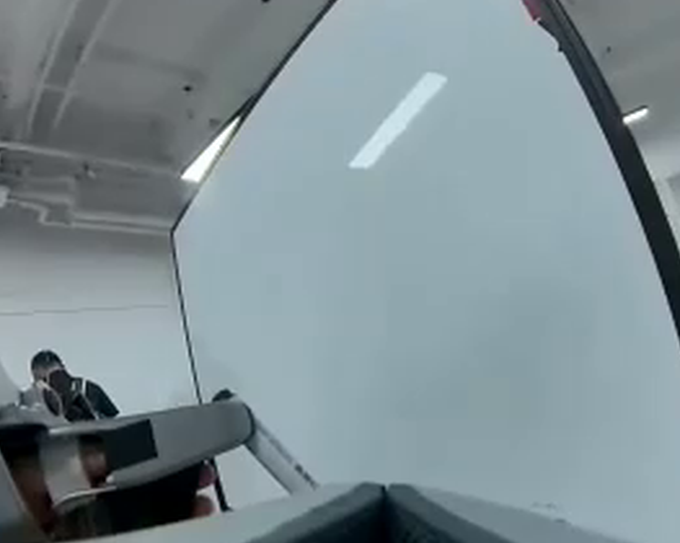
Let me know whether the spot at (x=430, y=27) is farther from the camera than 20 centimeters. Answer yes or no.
Yes.
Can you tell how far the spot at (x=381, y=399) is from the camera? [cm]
51.2 centimeters.
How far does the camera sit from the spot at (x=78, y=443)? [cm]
16.1 centimeters.
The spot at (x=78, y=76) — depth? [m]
2.422 meters.
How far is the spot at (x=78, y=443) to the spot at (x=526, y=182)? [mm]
391 millimeters.
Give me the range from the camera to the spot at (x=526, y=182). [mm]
343 millimeters.
